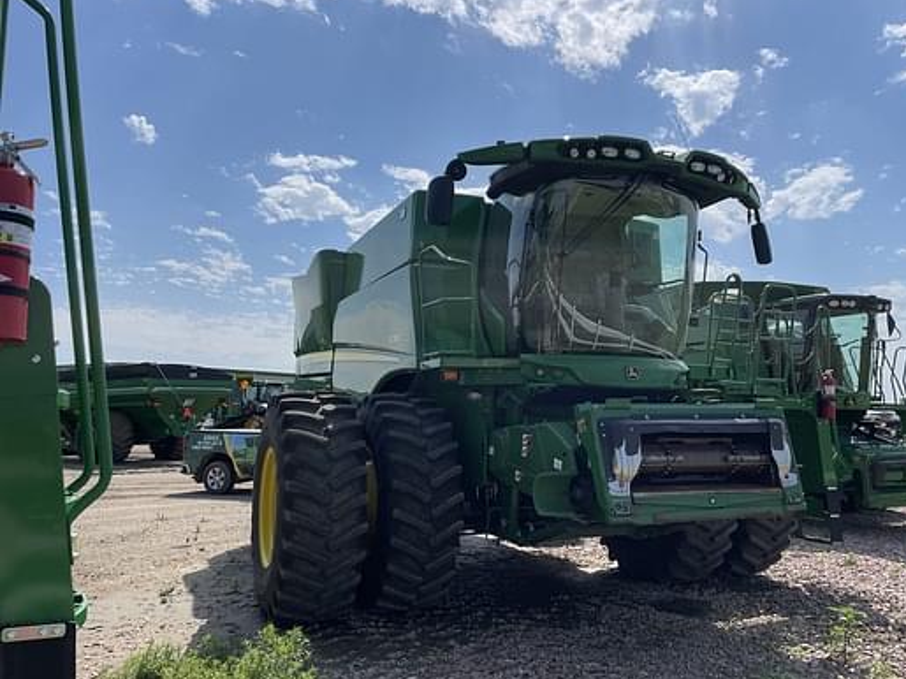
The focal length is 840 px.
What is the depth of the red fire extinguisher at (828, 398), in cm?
602.3
